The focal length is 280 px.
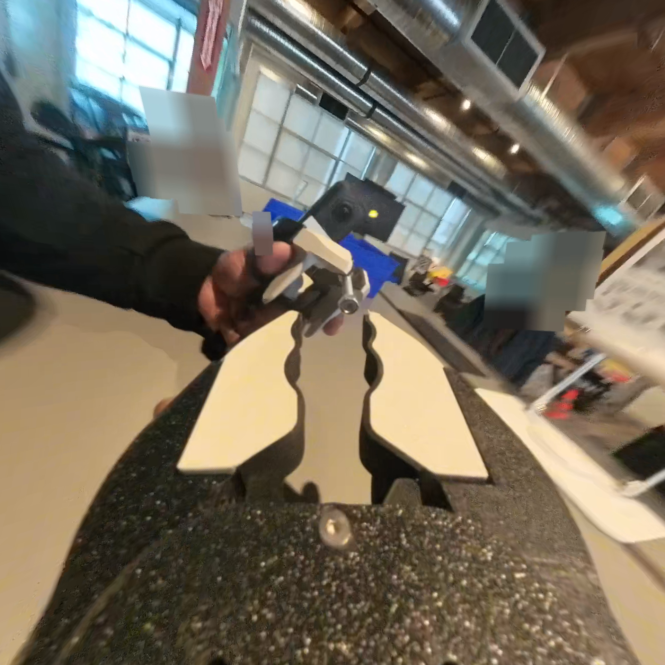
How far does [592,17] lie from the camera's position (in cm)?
207.3

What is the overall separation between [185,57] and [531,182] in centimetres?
568.0

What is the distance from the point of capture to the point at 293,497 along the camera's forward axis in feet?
0.59

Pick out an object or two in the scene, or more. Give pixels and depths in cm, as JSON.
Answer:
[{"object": "nut", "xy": [348, 306], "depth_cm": 15.2}]

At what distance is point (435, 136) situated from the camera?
177.45 inches

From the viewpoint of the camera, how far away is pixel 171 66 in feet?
12.30

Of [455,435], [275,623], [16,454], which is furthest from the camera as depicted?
[16,454]

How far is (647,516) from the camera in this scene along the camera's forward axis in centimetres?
34.3

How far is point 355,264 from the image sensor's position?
0.61 metres

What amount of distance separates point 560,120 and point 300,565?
12.585 ft

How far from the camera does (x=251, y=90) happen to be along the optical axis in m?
4.91

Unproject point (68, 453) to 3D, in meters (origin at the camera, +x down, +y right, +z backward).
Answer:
(0.064, -0.140, -0.148)

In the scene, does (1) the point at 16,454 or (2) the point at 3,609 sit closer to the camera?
(2) the point at 3,609

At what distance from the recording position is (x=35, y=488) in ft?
0.43

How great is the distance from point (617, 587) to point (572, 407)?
5.97 metres

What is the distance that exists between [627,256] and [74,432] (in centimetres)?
69.1

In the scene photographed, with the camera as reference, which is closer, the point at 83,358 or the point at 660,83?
the point at 83,358

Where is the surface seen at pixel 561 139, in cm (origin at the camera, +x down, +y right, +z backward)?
(-183.9, 218.6, -266.1)
